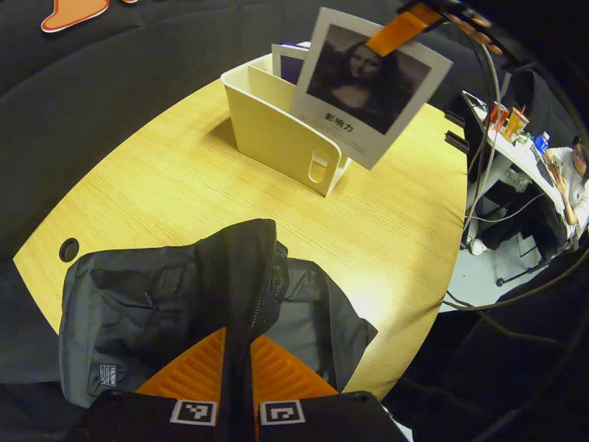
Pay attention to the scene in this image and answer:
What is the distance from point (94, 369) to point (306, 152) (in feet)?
1.60

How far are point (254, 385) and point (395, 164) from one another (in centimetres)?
57.1

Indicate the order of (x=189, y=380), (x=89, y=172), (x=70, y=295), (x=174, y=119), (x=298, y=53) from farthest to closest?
1. (x=174, y=119)
2. (x=89, y=172)
3. (x=298, y=53)
4. (x=70, y=295)
5. (x=189, y=380)

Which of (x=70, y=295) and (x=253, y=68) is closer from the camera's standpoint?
(x=70, y=295)

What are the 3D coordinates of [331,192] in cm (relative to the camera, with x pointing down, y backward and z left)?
(-6.1, -47.7, -7.3)

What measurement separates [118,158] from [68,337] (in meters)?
0.47

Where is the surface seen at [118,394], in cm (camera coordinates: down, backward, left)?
(6.8, -4.9, 5.4)

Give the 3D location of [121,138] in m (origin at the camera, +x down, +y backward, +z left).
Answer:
(-0.245, -0.470, 0.404)

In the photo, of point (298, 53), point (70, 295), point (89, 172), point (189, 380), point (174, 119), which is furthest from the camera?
point (174, 119)

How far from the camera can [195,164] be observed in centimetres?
47.7

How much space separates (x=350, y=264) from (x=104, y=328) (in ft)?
1.31

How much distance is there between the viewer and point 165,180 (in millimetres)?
451

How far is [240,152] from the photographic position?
504 mm

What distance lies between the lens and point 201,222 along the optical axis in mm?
415

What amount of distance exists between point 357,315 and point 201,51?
0.73 m

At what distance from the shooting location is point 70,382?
0.16m

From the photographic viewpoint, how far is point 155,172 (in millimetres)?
458

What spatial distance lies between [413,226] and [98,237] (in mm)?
625

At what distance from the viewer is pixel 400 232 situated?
0.45 meters

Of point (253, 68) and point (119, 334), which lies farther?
point (253, 68)

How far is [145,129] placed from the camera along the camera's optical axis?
0.52 meters

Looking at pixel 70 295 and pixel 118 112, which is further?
pixel 118 112

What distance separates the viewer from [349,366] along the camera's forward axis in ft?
0.94
